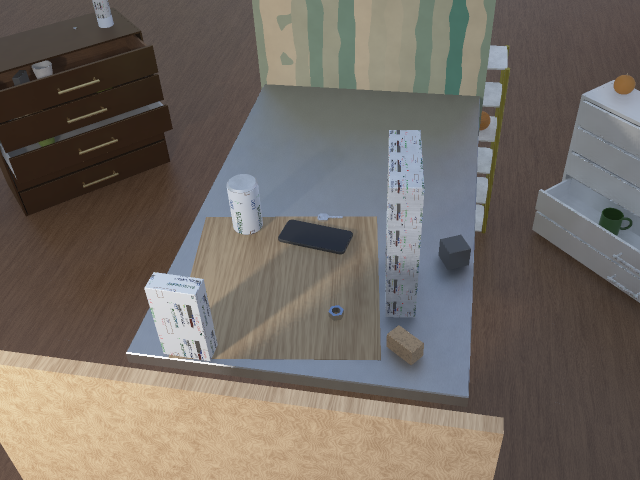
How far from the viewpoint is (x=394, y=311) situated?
1.293 meters

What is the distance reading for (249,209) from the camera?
145.6cm

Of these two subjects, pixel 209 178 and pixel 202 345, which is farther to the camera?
pixel 209 178

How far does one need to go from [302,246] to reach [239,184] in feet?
0.612

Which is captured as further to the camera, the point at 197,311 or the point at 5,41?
the point at 5,41

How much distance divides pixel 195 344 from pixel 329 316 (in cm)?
25.8

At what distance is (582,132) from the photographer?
8.041ft

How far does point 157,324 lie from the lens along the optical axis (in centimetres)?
120.5

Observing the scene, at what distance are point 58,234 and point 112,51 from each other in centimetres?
80.2

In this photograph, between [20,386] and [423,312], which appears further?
[423,312]

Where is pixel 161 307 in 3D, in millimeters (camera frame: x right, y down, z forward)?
(-270, 115, 1171)

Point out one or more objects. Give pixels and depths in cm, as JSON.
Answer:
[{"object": "box", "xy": [182, 315], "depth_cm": 117.2}]

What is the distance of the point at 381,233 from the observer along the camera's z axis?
149.0 centimetres

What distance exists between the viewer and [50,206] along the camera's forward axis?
292.7 centimetres

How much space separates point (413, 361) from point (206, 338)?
1.203 ft

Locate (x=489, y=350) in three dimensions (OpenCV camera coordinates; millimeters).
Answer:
(556, 362, 2253)

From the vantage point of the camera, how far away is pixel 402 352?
3.992ft

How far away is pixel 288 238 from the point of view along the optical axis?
4.846 ft
